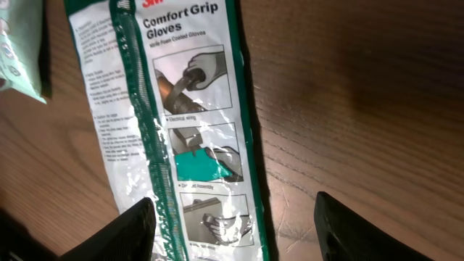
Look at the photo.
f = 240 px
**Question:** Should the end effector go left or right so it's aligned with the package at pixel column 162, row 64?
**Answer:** left

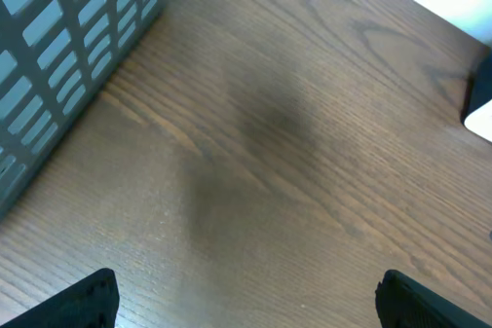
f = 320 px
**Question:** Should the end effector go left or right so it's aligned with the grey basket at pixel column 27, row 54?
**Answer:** left

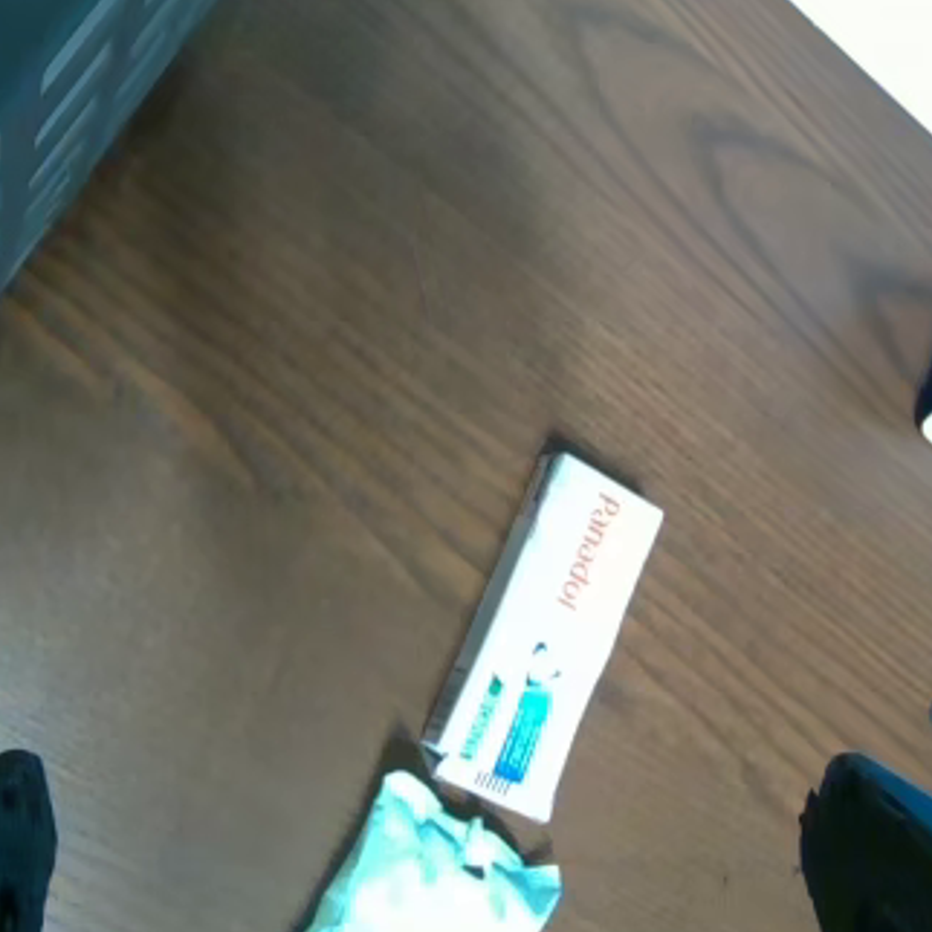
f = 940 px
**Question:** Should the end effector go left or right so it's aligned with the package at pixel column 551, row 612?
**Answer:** right

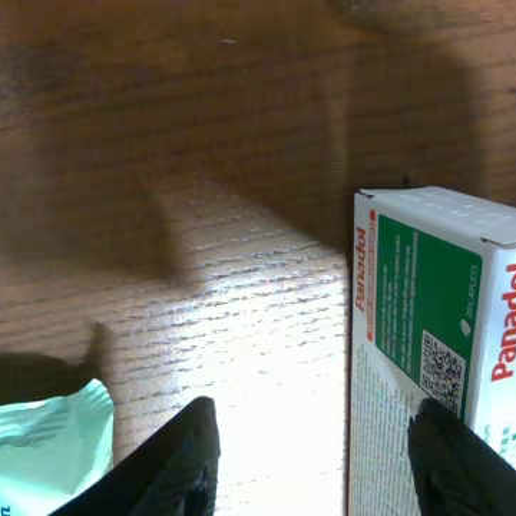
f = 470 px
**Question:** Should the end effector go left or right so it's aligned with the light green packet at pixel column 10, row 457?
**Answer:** left

